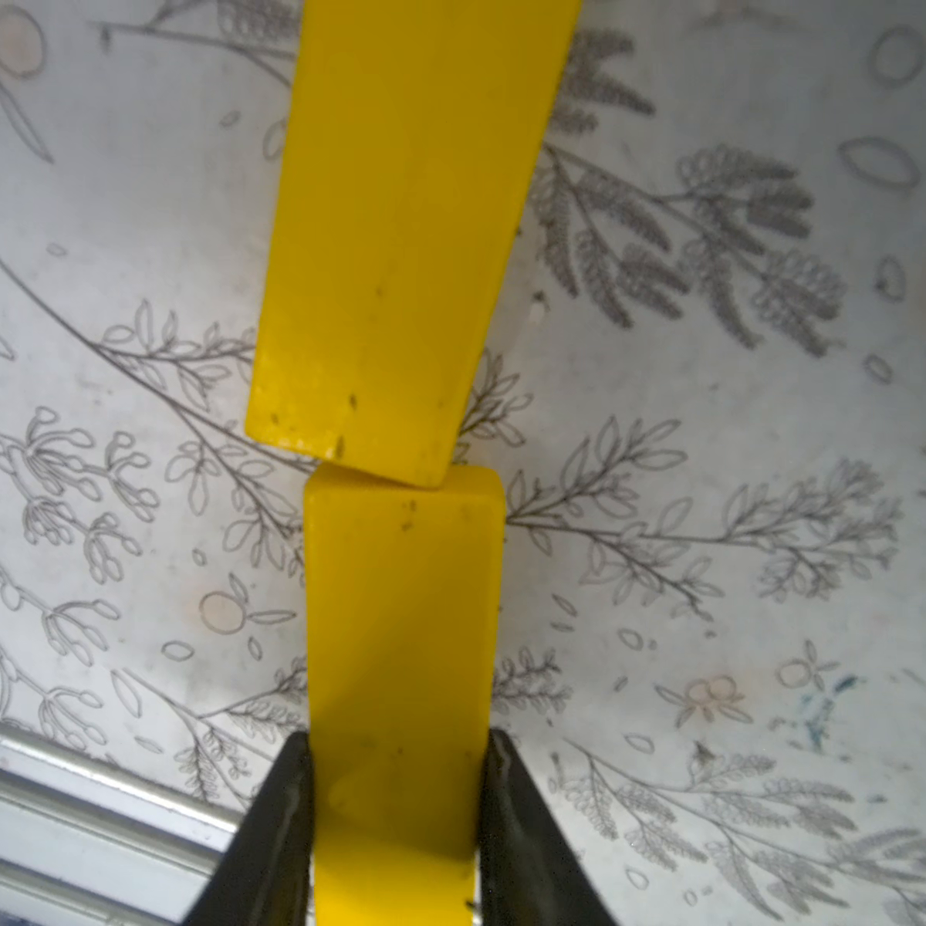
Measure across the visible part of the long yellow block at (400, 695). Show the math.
True size ~ 2.8 cm
Edges: (309, 695), (489, 695)
Size in the image = 489 - 309 = 180 px
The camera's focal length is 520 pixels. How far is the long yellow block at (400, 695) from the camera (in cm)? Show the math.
Depth = focal length * true size / size in the image = 520 * 2.8 / 180 = 8.1 cm
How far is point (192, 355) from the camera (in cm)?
8.6
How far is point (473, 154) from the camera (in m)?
0.061
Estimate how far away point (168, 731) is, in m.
0.114
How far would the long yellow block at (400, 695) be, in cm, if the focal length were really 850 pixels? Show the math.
Depth = focal length * true size / size in the image = 850 * 2.8 / 180 = 13.2 cm
